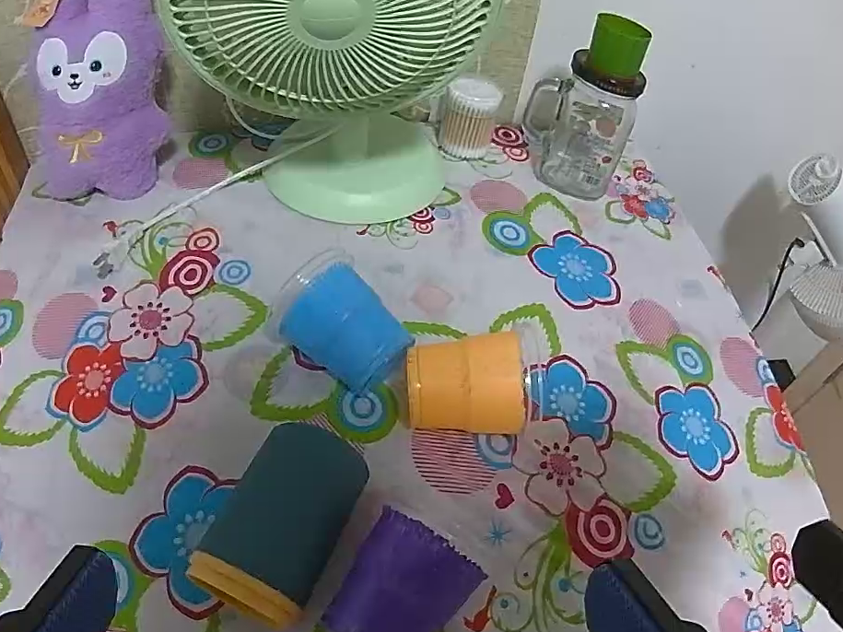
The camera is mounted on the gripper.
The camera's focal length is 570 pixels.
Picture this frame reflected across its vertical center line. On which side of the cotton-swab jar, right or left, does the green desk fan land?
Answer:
right
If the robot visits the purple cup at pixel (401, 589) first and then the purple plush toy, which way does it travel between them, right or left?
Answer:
left
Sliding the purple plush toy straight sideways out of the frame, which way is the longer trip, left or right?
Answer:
right
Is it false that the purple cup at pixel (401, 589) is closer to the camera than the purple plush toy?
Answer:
no
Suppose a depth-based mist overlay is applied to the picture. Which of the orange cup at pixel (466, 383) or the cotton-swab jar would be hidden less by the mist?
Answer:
the orange cup
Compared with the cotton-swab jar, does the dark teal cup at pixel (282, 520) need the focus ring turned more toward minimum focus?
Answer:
yes
